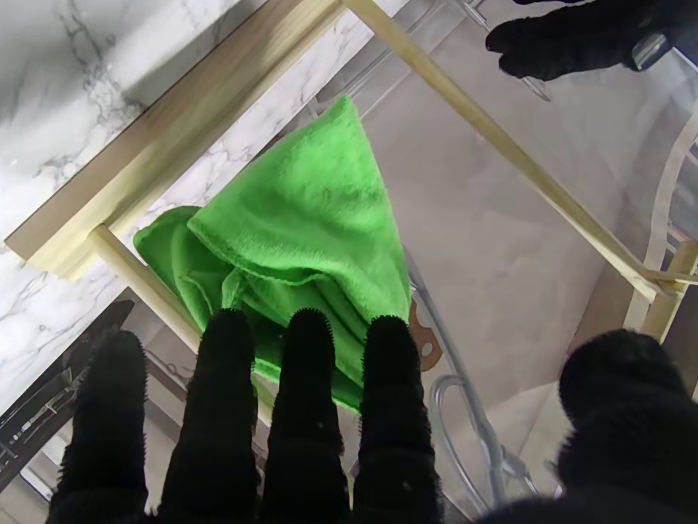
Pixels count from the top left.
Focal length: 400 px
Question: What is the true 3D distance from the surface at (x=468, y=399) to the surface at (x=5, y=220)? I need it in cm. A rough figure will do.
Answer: Best guess: 54 cm.

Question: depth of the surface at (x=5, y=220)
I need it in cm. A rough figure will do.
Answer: Looks like 16 cm.

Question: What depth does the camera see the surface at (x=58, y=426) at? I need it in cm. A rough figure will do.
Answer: Its depth is about 40 cm.

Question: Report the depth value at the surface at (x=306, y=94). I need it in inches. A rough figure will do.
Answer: The surface at (x=306, y=94) sits about 20 in away.

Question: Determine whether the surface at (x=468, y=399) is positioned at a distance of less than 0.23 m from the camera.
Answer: no

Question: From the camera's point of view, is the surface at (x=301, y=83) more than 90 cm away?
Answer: no

